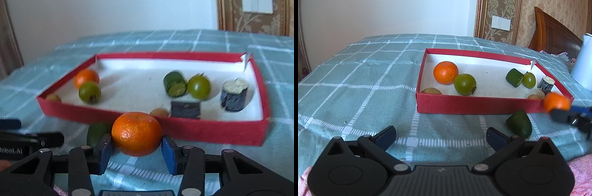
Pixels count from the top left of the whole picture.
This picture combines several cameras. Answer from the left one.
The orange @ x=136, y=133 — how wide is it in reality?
36 mm

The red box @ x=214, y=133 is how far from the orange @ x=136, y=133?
89 mm

